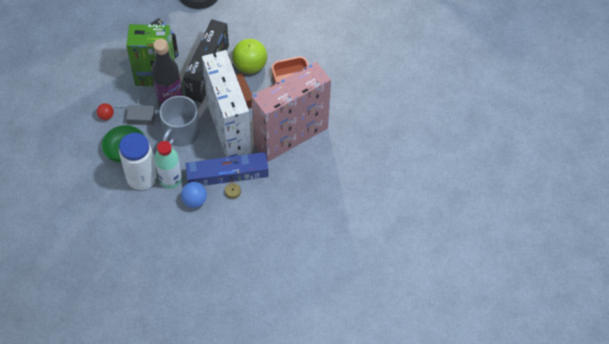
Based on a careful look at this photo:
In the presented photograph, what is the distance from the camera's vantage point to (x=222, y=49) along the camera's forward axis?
8.258 feet

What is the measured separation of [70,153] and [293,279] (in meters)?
0.596

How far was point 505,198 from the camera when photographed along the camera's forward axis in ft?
7.769

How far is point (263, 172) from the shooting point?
236.3cm

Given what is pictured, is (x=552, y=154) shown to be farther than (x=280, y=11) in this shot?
No

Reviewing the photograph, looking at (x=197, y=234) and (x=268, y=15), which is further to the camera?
(x=268, y=15)

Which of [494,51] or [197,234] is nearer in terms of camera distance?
[197,234]

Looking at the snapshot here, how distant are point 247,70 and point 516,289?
0.798 metres

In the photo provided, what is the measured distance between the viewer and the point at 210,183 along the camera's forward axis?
2369mm

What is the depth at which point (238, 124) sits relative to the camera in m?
2.271

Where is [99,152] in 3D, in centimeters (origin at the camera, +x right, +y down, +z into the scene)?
(-46.8, -4.5, 241.2)

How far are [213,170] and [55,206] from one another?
358 mm

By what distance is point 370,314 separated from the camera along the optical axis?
2.226 m

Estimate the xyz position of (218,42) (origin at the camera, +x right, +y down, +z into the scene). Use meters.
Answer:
(-0.200, -0.302, 2.463)

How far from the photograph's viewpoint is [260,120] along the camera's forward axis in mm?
2287

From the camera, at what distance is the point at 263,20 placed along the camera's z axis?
2.604 meters

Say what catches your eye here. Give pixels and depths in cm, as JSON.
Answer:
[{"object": "gear", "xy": [233, 190], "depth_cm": 235.2}]

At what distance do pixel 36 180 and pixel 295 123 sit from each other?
596mm
